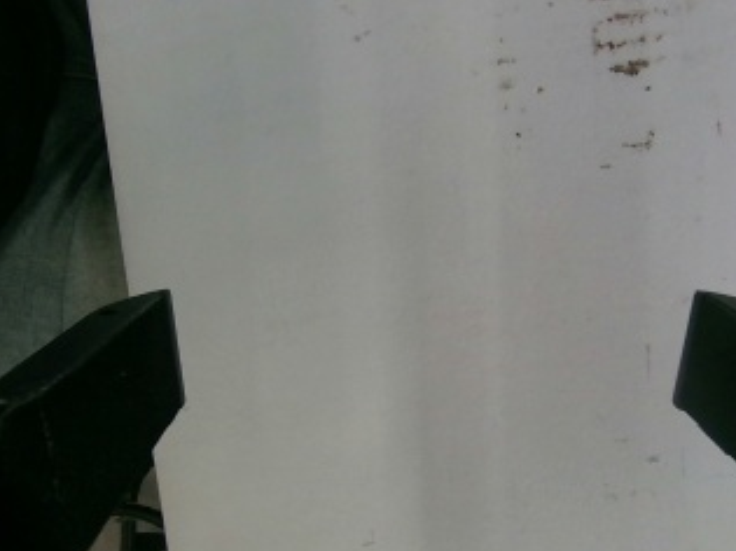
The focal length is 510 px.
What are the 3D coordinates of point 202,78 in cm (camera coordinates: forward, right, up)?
(22.8, -7.4, 8.8)

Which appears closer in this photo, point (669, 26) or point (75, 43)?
point (669, 26)

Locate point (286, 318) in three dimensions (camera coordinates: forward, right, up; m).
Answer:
(0.234, -0.037, -0.020)

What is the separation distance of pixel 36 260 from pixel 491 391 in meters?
0.279

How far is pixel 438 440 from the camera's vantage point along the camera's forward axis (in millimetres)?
234

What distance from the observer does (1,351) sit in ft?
1.046

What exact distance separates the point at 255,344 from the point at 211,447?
2.13 inches

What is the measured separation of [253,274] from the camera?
233mm

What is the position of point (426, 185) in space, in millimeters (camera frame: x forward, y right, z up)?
(225, 26, 40)

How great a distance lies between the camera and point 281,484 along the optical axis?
240 millimetres

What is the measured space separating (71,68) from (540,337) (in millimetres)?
337

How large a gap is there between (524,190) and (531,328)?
6.2cm

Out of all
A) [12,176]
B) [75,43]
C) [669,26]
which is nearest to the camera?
[669,26]

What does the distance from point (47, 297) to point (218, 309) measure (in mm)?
147

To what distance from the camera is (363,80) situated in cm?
22.4

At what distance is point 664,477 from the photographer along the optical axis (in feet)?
0.749

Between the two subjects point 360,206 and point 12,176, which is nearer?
point 360,206

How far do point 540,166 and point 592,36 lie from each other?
0.060m

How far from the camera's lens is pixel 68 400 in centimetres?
6.5

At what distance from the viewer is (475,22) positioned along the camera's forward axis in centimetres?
21.9

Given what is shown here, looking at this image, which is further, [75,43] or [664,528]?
[75,43]

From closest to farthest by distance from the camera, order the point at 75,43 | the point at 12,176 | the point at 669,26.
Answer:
the point at 669,26 → the point at 12,176 → the point at 75,43

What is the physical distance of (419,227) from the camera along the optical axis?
0.745ft
